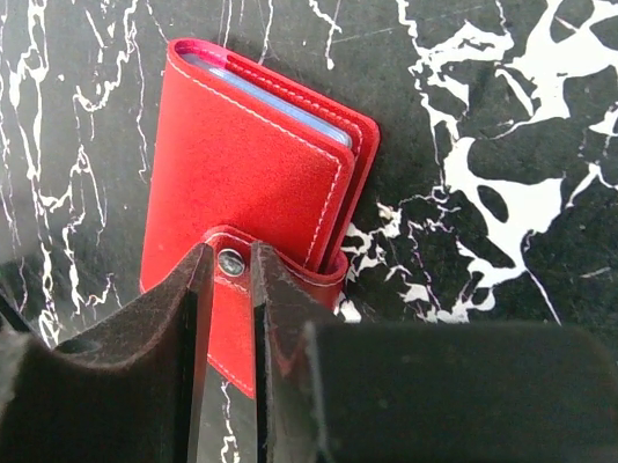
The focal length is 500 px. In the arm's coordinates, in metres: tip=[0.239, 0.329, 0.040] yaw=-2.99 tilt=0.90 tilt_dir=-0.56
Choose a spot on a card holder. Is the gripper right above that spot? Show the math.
Card holder: pixel (245, 160)
Where the gripper would land: (236, 251)
Gap right in the picture ≈ 0.002 m
Gap up in the picture ≈ 0.028 m
Picture right, in the arm's axes = (cos(yaw), sin(yaw)) = (cos(-2.99), sin(-2.99)) = (-0.989, -0.151)
Picture up, in the arm's axes = (-sin(yaw), cos(yaw)) = (0.151, -0.989)
Move = gap right · picture right + gap up · picture up = 0.002 · (-0.989, -0.151) + 0.028 · (0.151, -0.989) = (0.002, -0.028) m
New position = tip + move = (0.239, 0.329) + (0.002, -0.028) = (0.241, 0.301) m
Distance to move = √(0.002² + (-0.028)²) = 0.028 m
Lined up (within 0.02 m)? 0.028 ≥ 0.02, so no
